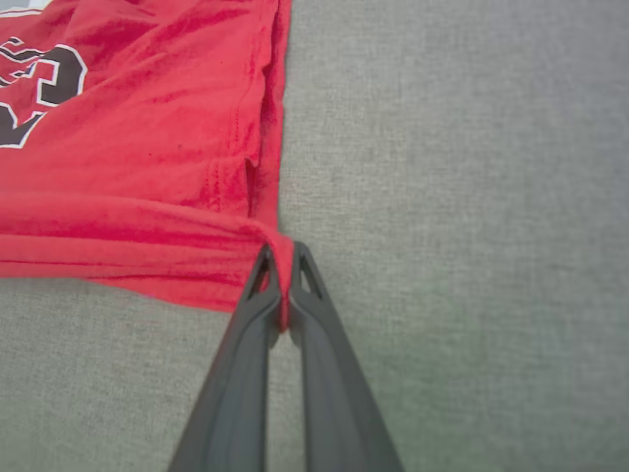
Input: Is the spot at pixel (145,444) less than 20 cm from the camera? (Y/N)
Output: Y
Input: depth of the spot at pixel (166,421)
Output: Estimated at 13.1 cm.
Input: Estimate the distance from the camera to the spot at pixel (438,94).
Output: The camera is 17.3 cm from the spot at pixel (438,94).
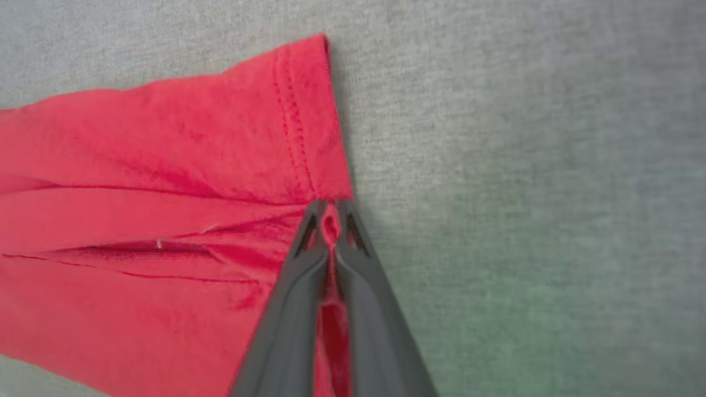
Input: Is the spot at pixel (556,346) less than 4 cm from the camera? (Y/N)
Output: N
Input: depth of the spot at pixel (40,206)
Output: Estimated at 15.1 cm.
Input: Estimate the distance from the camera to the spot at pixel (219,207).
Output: The camera is 12.0 cm from the spot at pixel (219,207).
